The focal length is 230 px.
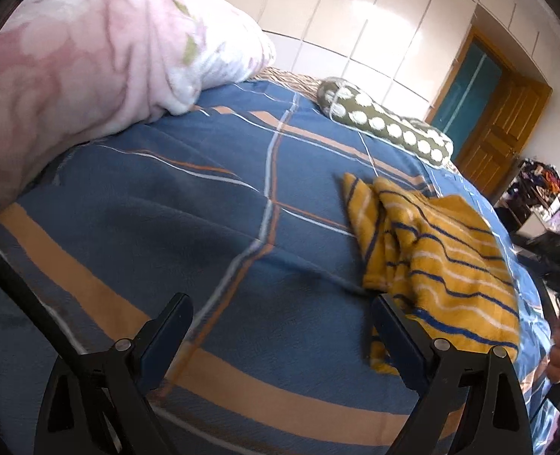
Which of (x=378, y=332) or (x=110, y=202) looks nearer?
(x=378, y=332)

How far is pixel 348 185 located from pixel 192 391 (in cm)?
26.4

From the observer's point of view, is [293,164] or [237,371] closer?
[237,371]

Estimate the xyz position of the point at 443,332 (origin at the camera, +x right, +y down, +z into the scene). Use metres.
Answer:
(0.120, 0.077, 0.127)

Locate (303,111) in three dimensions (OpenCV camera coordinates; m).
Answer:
(0.054, -0.267, 0.483)

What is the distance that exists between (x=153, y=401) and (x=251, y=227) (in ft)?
0.467

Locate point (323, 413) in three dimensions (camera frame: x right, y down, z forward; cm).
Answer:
(2.5, 10.8, 10.1)

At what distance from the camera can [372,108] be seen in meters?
0.476

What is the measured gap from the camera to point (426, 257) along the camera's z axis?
6.28 inches

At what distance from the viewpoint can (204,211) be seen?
0.175 m

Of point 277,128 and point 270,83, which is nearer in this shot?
point 277,128

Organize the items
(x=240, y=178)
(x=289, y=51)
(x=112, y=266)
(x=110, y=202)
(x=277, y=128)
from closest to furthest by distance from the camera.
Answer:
(x=112, y=266) → (x=110, y=202) → (x=240, y=178) → (x=277, y=128) → (x=289, y=51)

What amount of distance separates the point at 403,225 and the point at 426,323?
0.300 feet

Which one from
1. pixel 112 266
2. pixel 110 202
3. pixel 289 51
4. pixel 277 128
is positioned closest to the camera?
pixel 112 266

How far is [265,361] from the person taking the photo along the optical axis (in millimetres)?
118

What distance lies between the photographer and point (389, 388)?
12.1 cm

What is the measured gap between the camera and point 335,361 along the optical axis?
0.129 m

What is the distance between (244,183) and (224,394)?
0.175m

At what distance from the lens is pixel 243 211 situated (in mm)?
191

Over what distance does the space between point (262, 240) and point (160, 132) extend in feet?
0.612

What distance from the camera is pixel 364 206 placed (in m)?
0.240

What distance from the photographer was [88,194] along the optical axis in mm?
144

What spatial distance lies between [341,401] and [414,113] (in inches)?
92.79
